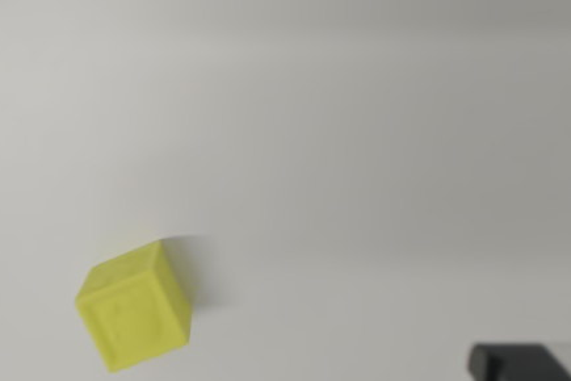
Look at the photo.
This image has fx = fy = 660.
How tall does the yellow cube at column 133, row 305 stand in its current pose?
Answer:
Roughly 2.1 in
